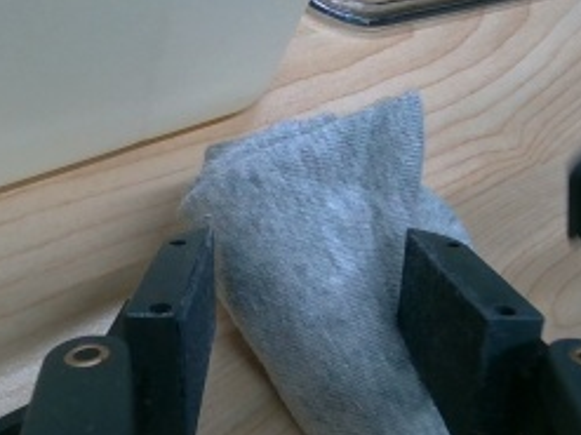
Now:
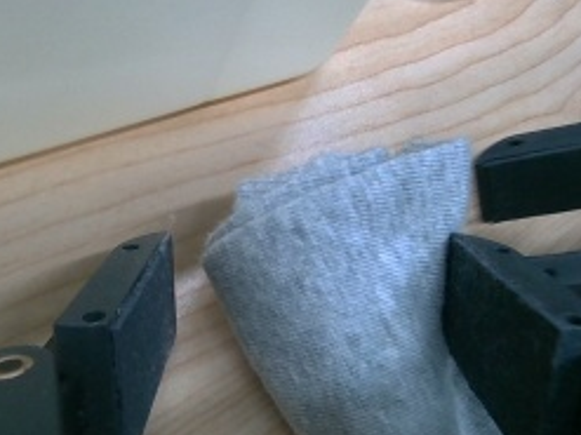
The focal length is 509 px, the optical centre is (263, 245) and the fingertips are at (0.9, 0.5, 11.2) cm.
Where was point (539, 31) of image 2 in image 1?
[479, 59]
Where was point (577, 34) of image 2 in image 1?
[517, 59]
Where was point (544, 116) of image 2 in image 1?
[485, 137]
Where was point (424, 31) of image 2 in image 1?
[363, 65]
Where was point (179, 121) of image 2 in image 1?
[117, 160]
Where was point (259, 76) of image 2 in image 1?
[192, 114]
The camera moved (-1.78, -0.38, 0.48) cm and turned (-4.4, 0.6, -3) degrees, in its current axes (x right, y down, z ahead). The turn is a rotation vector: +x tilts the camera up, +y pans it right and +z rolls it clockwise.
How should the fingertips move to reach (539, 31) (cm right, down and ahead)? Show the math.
Match in image 1: (479, 59)
Lens distortion: small
Without the rotation = (479, 59) rotated by (4.4, -0.6, 3) degrees = (490, 26)
Disparity in x = 490 - 539 = -49 px
Pixels from centre = 490 - 263 = 227 px
Depth = (focal length * move right - pixels from centre * move ahead) / disparity = (509 * (-1.78) - 227 * 0.48) / (-49) = (-906.02 - 108.96) / (-49) = -1014.98 / (-49) = 20.7 cm
Right of the camera = (x - centre x) * depth / focal length = (539 - 263) * 20.7 / 509 = 11.2 cm
Down from the camera = (y - centre y) * depth / focal length = (31 - 245) * 20.7 / 509 = -8.7 cm
Offset = (right, down, depth) - fingertips = (11.2, -8.7, 20.7) - (0.9, 0.5, 11.2) = (10.3, -9.2, 9.5) cm
Would closing now pinch that exact spot? no
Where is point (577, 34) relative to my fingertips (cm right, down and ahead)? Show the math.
Match in image 1: (517, 59)
Lens distortion: small
Without the rotation = (517, 59) rotated by (4.4, -0.6, 3) degrees = (529, 28)
Disparity in x = 529 - 577 = -48 px
Pixels from centre = 529 - 263 = 266 px
Depth = (focal length * move right - pixels from centre * move ahead) / disparity = (509 * (-1.78) - 266 * 0.48) / (-48) = (-906.02 - 127.68) / (-48) = -1033.7 / (-48) = 21.5 cm
Right of the camera ≈ 13.4 cm
Down from the camera ≈ -9.0 cm
Offset = (right, down, depth) - fingertips = (13.4, -9.0, 21.5) - (0.9, 0.5, 11.2) = (12.5, -9.5, 10.3) cm
Would closing now pinch that exact spot? no
